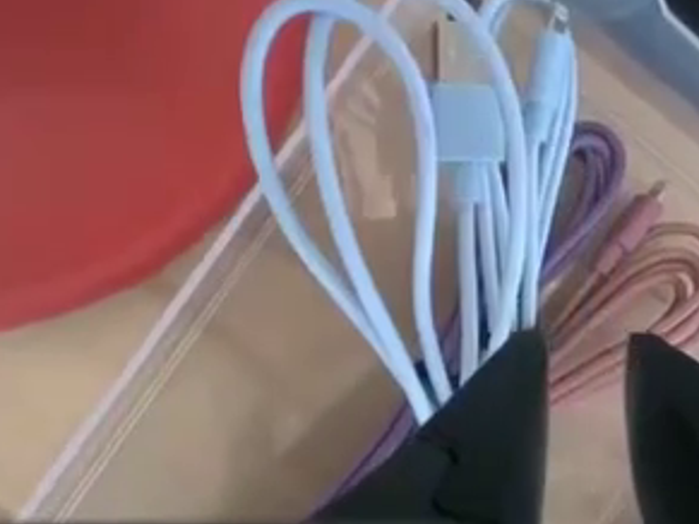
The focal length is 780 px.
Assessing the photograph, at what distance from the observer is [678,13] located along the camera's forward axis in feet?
0.50

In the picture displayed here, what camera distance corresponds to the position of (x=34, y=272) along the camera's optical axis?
15.4 cm

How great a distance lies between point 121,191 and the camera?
0.16m

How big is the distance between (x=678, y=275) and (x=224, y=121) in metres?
0.12

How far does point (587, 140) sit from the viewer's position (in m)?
0.18

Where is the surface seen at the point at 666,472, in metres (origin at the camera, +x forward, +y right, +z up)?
(0.081, 0.034, -0.023)

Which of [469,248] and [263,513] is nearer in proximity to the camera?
[469,248]

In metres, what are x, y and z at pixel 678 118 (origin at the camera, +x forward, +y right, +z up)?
(0.191, 0.086, 0.037)

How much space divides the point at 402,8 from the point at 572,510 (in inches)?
5.10

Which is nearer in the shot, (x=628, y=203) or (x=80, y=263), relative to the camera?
(x=80, y=263)

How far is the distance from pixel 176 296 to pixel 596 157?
0.337 ft

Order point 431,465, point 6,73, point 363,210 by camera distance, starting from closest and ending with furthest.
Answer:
1. point 431,465
2. point 6,73
3. point 363,210

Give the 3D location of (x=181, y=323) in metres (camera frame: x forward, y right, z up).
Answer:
(0.183, -0.035, -0.013)

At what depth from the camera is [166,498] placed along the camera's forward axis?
7.37 inches

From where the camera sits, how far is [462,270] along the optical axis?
0.553ft

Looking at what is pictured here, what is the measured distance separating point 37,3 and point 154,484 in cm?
10.3

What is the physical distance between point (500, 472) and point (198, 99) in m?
0.11

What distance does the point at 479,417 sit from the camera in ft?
0.26

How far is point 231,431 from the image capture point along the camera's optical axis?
0.616 ft

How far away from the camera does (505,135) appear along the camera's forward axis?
159 millimetres

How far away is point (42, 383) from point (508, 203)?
0.347 ft

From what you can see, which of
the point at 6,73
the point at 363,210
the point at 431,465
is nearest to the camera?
the point at 431,465

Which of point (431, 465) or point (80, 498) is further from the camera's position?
point (80, 498)
